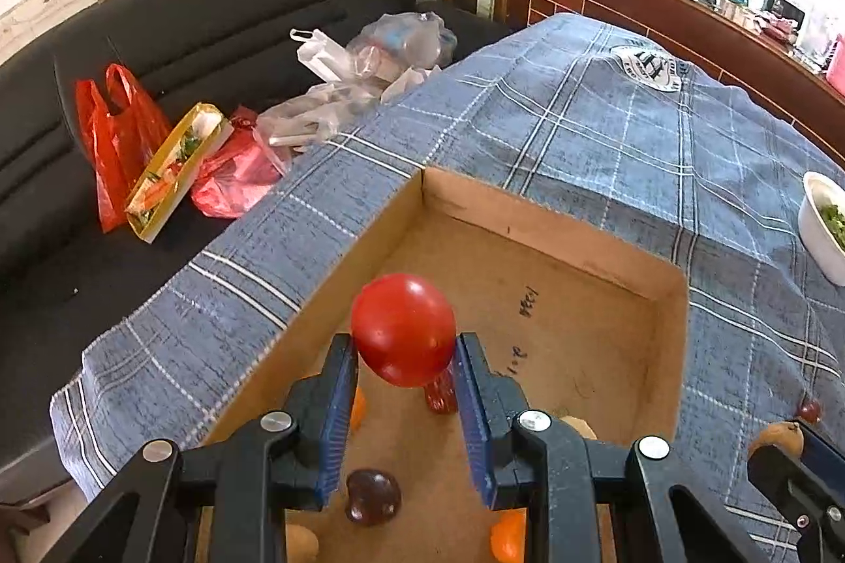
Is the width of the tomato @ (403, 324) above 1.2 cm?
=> Yes.
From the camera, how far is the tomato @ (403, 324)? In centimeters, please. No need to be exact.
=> Depth: 11 cm.
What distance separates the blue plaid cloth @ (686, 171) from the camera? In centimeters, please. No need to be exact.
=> It's about 33 cm away.
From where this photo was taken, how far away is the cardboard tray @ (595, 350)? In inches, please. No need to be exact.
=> Close to 9 in.
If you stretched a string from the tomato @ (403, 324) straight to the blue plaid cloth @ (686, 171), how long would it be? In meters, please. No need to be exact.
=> approx 0.37 m
